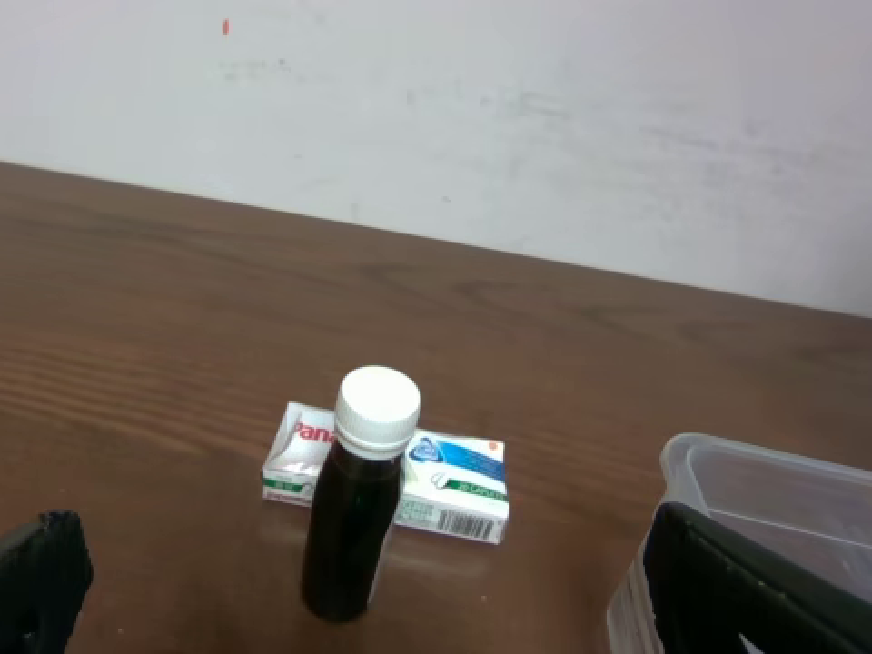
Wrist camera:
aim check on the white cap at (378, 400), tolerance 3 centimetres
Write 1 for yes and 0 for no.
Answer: 0
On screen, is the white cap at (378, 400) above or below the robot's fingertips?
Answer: above
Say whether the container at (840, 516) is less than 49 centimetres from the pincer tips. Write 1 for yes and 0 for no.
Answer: 1
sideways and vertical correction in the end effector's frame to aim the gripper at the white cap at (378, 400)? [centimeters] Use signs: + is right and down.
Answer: [+1.0, +4.2]
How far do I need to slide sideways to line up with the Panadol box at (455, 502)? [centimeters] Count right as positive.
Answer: +5.0
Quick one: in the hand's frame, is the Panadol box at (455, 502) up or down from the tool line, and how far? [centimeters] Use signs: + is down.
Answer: +12.5
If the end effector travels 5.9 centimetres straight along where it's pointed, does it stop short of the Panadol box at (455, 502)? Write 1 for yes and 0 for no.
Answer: 1
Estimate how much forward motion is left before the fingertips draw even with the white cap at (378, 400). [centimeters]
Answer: 10.6
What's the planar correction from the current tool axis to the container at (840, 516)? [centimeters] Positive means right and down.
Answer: [+20.5, +10.6]
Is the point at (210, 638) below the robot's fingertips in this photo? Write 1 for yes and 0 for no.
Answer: 1
